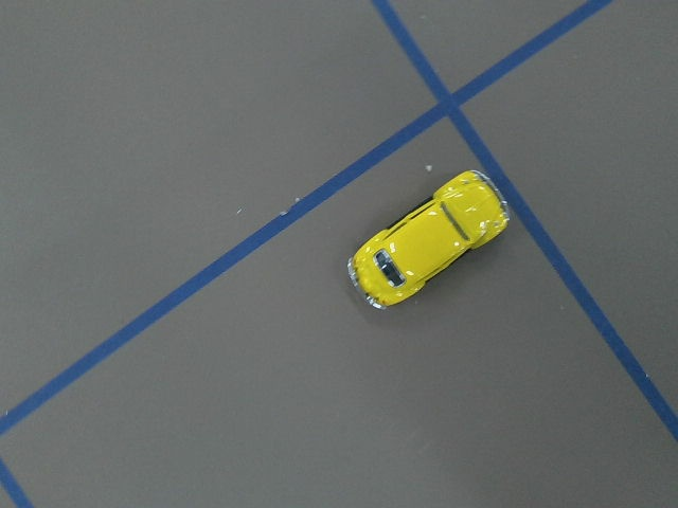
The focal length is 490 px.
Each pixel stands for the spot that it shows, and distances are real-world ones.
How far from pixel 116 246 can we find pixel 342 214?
150mm

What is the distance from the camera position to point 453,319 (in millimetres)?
316

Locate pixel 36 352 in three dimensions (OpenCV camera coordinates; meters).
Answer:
(-0.199, 0.064, 0.323)

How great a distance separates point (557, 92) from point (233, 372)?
276mm

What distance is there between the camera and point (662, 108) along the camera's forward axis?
31.4 cm

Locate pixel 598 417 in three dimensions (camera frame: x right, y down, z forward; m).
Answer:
(0.165, 0.103, 0.312)

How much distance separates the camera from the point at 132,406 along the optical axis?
32.0cm

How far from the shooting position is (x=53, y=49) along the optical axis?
328 millimetres

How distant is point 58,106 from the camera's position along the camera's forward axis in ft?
1.071

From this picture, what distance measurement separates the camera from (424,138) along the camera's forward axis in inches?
12.53

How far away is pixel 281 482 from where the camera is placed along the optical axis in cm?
31.7

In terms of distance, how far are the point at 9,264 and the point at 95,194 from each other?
0.244 feet

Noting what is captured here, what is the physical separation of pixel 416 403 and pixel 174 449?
0.524ft

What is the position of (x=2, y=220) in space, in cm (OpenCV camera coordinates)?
(-22.4, -2.4, 32.6)

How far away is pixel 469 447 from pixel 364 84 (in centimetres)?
24.4

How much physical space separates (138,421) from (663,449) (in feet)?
1.108

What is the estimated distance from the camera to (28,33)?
1.078 ft

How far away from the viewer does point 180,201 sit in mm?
323
